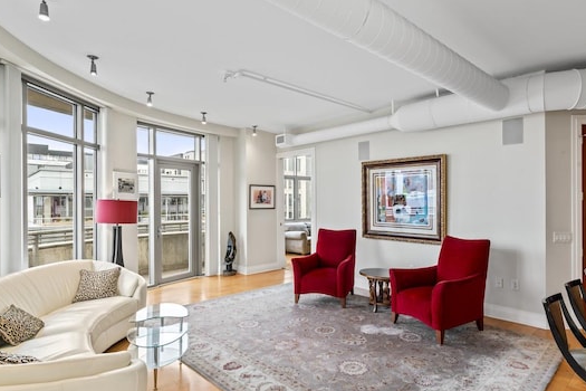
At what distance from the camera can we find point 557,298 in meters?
2.06

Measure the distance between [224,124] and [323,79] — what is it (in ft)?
9.80

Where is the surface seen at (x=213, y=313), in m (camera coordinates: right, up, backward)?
(-0.99, -1.49, -4.58)

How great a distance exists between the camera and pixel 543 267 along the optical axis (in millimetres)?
3760

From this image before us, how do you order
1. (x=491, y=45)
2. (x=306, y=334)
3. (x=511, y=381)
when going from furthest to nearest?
(x=306, y=334) > (x=491, y=45) > (x=511, y=381)

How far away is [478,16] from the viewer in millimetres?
2705

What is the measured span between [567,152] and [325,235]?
3.16 metres

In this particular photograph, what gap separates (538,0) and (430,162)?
248cm

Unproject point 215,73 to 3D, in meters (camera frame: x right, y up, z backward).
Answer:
(-0.82, 1.32, -4.06)

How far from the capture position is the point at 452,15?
8.87 feet

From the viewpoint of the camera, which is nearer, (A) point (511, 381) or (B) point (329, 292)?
(A) point (511, 381)

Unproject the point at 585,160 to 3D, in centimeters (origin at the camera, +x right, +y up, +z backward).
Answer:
(313, 38, -371)

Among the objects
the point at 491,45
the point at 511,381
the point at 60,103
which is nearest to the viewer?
the point at 511,381

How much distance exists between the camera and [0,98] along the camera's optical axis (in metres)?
3.65

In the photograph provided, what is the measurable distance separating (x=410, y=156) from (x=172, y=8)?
348 centimetres

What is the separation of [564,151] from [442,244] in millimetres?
1619

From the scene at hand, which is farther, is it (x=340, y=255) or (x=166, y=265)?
(x=166, y=265)

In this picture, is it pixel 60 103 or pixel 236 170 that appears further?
pixel 236 170

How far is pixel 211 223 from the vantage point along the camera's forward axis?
697 centimetres

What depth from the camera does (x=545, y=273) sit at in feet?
12.3

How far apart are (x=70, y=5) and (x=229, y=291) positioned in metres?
4.16

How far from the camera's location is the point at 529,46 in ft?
10.5

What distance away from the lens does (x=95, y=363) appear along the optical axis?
1.81 m
